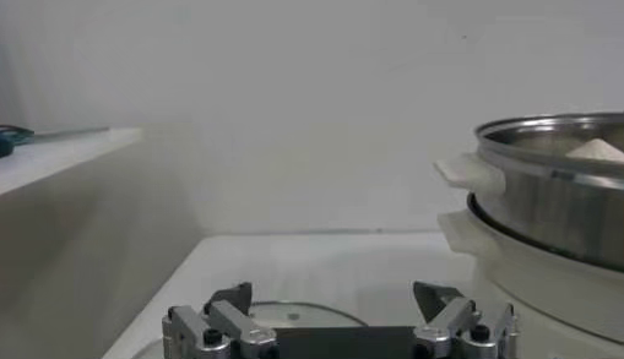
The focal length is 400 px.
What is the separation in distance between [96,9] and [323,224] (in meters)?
0.520

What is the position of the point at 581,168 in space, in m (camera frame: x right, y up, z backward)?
(0.178, 0.007, -0.264)

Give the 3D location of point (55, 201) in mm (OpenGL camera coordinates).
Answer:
(-488, -42, -760)

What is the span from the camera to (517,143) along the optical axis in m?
0.453

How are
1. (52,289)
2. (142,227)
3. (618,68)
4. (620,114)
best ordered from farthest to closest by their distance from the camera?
(52,289) → (142,227) → (618,68) → (620,114)

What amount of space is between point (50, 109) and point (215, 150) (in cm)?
30.1

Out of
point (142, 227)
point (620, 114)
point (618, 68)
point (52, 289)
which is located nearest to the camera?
point (620, 114)

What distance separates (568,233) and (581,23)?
48.4cm

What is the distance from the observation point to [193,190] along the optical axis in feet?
2.404

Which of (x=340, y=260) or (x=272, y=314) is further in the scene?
(x=340, y=260)

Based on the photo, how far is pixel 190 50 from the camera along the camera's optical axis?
26.22 inches

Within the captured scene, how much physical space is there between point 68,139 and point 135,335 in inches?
10.84

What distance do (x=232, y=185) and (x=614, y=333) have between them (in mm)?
582

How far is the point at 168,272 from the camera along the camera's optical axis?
2.572 ft

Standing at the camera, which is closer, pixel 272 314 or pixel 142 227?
pixel 272 314

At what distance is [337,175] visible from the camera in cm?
70.3

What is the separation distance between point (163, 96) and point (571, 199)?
0.620 m

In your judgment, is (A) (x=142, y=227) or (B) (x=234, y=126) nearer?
(B) (x=234, y=126)

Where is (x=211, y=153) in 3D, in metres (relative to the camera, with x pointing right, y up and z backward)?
(-0.177, 0.045, -0.712)

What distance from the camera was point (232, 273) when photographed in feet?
1.960

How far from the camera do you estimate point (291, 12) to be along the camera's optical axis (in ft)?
2.092

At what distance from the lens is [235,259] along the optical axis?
64.8 cm

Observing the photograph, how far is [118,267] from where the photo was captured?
0.790 m
